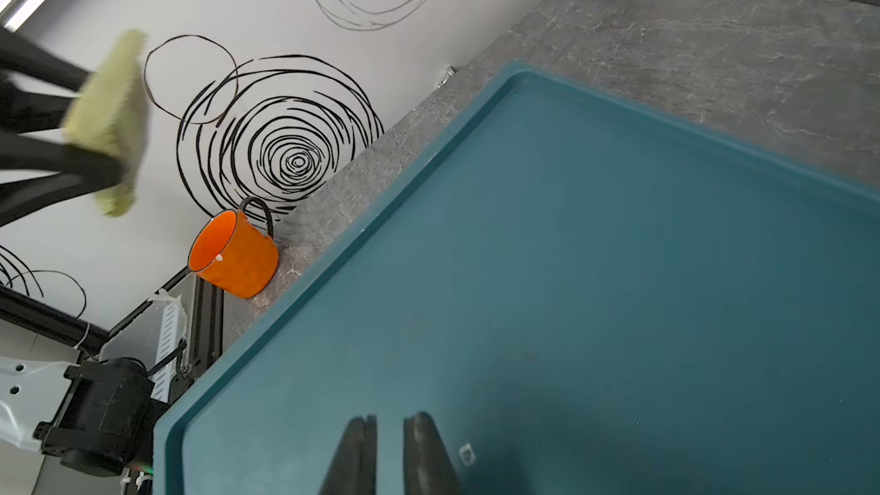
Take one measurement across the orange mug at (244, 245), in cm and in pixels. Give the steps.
Real size ≈ 11.1 cm
Opposite edges: (207, 223), (277, 265)
Size in pixels = √((277 − 207)² + (265 − 223)²) = 82 px
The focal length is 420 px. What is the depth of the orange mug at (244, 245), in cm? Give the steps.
Depth = focal length × real size / size in pixels = 420 × 11.1 / 82 = 56.9 cm
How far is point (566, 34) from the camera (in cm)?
51.5
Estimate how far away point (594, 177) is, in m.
0.127
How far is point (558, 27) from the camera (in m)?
0.530
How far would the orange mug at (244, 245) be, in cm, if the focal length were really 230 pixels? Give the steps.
Depth = focal length × real size / size in pixels = 230 × 11.1 / 82 = 31.1 cm
